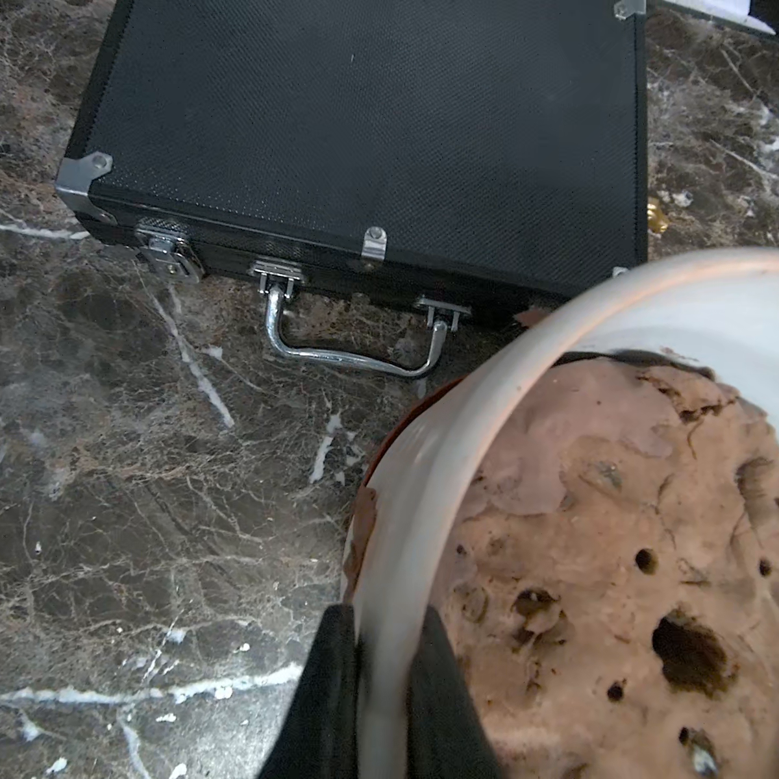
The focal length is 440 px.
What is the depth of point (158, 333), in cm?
24.9
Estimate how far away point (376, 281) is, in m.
0.24
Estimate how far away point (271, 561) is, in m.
0.23
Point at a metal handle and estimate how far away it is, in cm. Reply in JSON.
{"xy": [321, 355], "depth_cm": 25.2}
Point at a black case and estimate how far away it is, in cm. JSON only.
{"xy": [286, 125], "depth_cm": 22.1}
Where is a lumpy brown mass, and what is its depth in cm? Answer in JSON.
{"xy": [659, 591], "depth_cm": 11.7}
